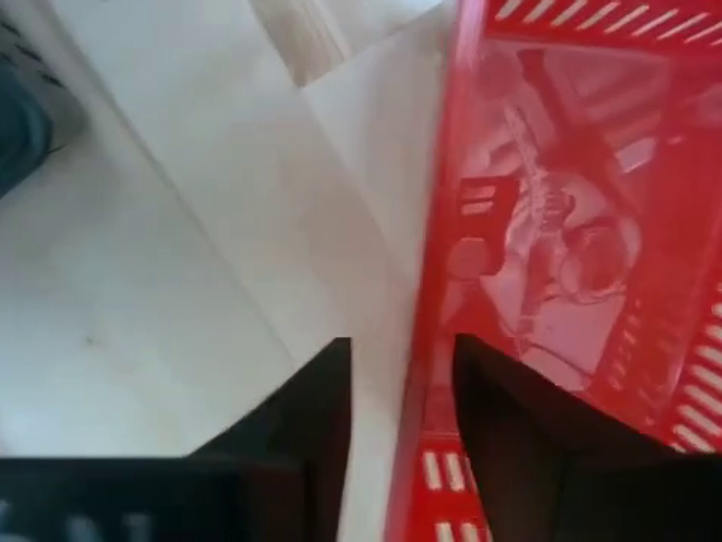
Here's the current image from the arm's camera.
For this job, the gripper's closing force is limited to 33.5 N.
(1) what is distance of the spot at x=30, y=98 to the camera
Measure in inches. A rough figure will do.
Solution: 5 inches
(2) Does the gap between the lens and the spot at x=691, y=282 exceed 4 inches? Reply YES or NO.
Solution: YES
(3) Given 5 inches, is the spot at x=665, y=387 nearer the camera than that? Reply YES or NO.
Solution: NO
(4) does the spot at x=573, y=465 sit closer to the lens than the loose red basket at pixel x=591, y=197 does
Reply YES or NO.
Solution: YES
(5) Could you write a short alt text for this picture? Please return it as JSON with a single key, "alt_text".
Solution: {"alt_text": "A red plastic basket with slotted sides on a pale wooden surface, seen between dark gripper fingers"}
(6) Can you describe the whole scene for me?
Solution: A red plastic basket with slotted sides sits at the right on a pale, wood-like surface, and its glossy bottom has a raised pattern. Two dark gripper fingers reach in from the bottom edge, and part of a dark bluish object shows at the upper left. The image is somewhat blurry.
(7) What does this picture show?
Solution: It shows a close view from above of a red slotted plastic basket on a light wood-like surface, with dark gripper fingers in the foreground.
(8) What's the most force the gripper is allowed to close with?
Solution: The closing force is limited to 33.5 N.
